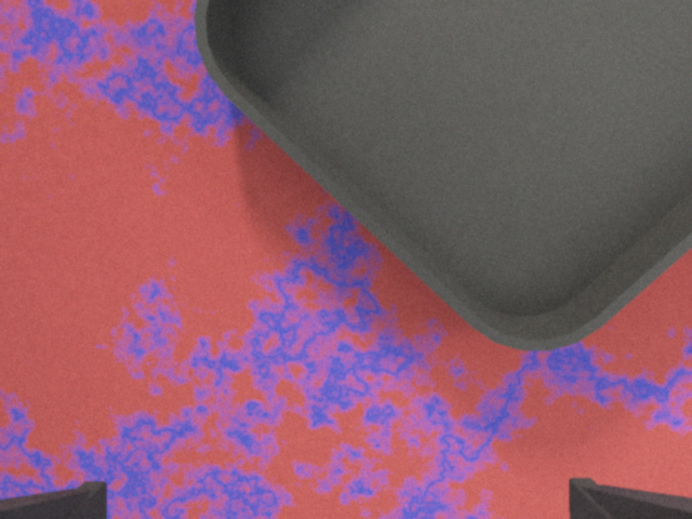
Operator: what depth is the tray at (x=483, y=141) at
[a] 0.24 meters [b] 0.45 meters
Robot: a
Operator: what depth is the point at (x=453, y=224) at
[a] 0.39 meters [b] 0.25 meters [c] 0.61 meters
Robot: b
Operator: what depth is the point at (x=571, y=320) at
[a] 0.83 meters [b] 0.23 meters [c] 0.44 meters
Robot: b
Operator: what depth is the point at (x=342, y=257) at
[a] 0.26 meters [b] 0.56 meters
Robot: a
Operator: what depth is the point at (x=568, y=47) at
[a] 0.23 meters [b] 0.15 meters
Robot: a
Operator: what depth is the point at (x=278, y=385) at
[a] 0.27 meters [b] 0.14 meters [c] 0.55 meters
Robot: a
